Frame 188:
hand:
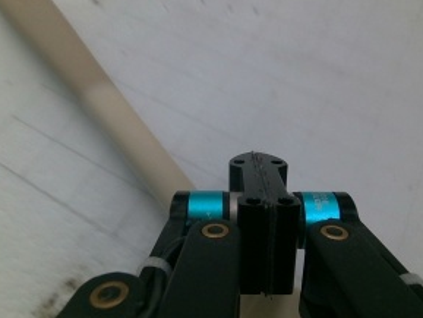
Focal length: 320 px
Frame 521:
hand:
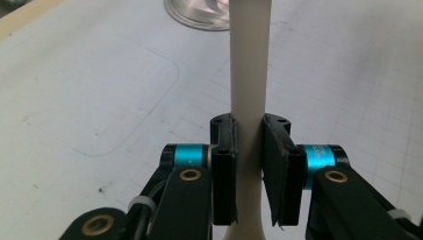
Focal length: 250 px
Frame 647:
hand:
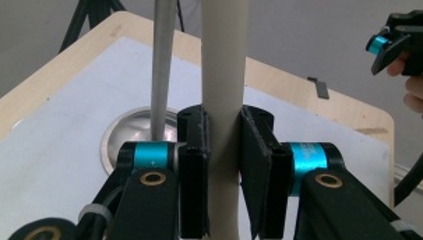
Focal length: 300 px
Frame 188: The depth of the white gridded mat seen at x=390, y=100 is 148mm.
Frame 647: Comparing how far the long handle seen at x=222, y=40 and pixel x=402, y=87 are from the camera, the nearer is the long handle seen at x=222, y=40.
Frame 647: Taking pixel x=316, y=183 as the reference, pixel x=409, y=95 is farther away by 263mm.
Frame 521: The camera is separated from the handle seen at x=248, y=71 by 83mm.
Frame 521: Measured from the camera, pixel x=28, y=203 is 217mm away.
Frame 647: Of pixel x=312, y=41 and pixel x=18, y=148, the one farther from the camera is pixel x=312, y=41.
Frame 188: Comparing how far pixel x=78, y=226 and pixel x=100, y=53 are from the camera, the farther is pixel x=100, y=53.
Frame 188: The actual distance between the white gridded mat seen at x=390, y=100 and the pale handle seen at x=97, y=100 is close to 136mm.
